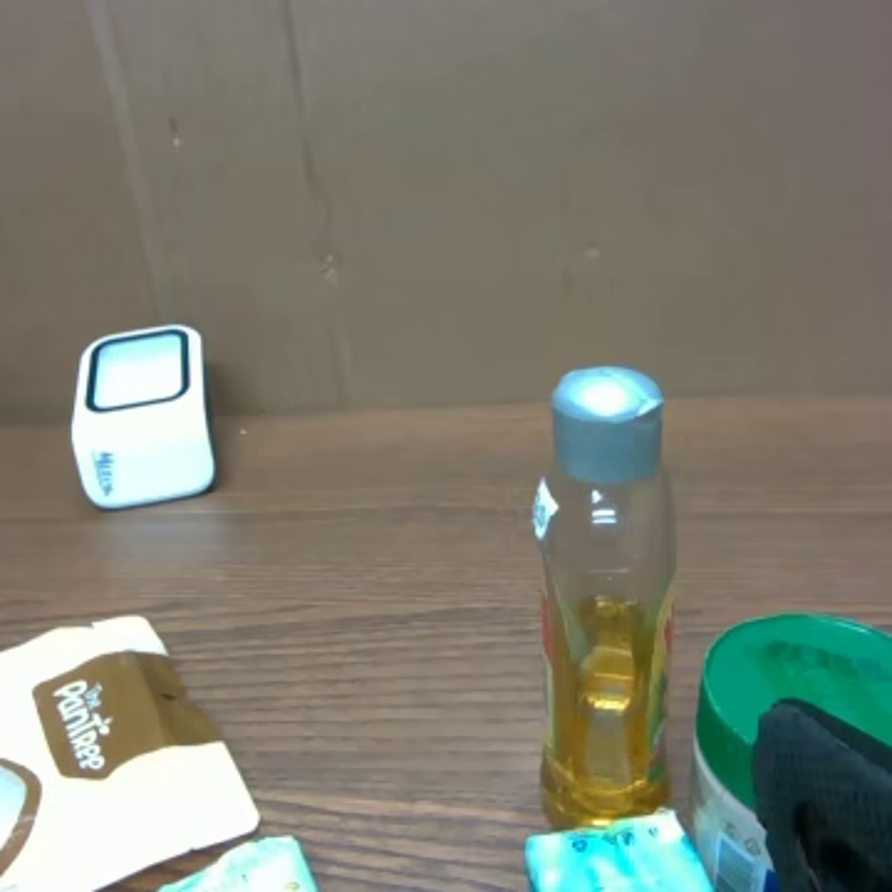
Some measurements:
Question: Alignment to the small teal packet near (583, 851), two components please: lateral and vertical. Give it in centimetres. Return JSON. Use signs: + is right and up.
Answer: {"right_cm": 6.5, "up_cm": -14.5}

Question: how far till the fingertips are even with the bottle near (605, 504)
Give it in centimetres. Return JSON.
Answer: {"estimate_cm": 13.1}

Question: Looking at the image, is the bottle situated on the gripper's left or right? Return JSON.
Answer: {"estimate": "right"}

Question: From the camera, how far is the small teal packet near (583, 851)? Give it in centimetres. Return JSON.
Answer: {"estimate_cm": 24.5}

